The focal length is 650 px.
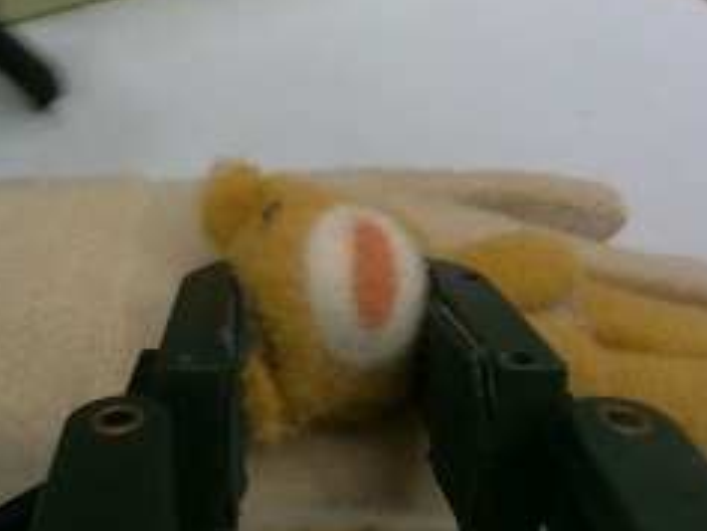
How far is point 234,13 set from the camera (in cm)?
34.4

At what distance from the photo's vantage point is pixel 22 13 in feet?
1.031

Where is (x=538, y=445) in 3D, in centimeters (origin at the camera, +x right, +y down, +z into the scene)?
(2.0, 2.0, 7.5)

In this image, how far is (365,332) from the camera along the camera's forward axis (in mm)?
86

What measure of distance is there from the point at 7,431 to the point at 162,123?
0.757 ft

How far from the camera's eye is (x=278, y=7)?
13.78 inches

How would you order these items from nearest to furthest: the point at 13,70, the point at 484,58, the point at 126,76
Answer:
the point at 13,70 → the point at 126,76 → the point at 484,58

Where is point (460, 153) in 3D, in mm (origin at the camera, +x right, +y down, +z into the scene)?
(47, -50, 300)

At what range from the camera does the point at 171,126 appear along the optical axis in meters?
0.290

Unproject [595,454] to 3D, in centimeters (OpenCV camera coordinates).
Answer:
(2.3, 1.8, 6.5)

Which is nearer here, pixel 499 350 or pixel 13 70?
pixel 499 350

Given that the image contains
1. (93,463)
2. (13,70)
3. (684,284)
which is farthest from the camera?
(13,70)

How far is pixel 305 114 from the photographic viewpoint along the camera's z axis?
0.303 m

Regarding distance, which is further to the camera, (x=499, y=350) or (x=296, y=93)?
(x=296, y=93)

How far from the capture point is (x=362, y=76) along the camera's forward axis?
0.324m

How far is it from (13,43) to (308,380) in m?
0.257

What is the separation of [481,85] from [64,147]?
0.201 m

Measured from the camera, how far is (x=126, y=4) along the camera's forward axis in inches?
13.34

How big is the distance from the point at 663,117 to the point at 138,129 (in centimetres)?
24.8

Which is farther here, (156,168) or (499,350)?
(156,168)

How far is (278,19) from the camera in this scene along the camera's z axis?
0.344 m

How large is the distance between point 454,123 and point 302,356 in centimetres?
24.4
